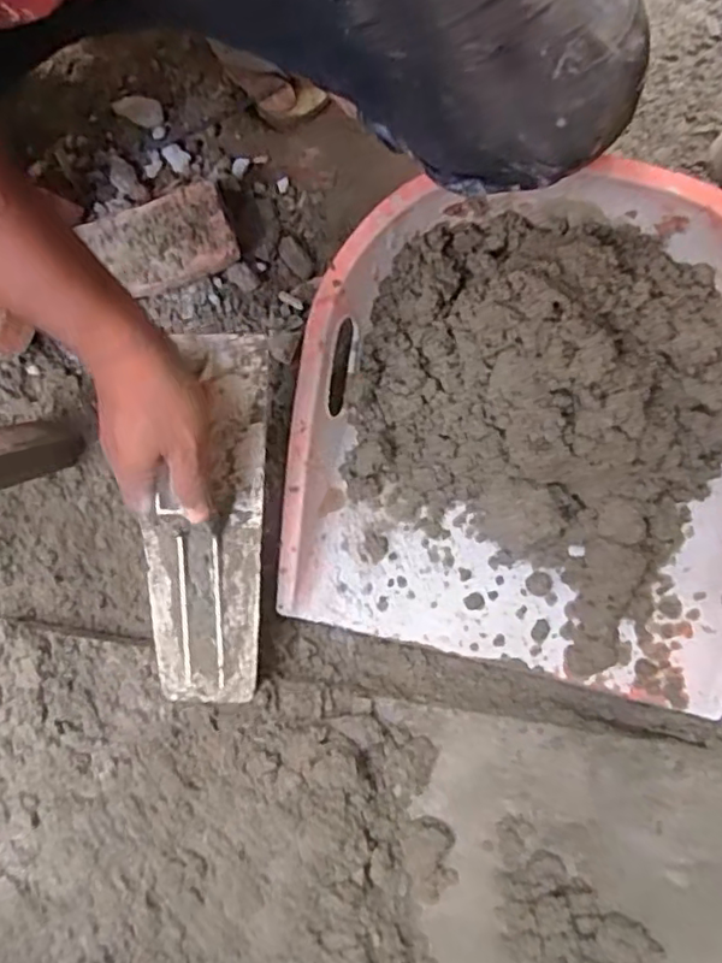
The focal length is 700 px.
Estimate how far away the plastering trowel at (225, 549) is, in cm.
53.0
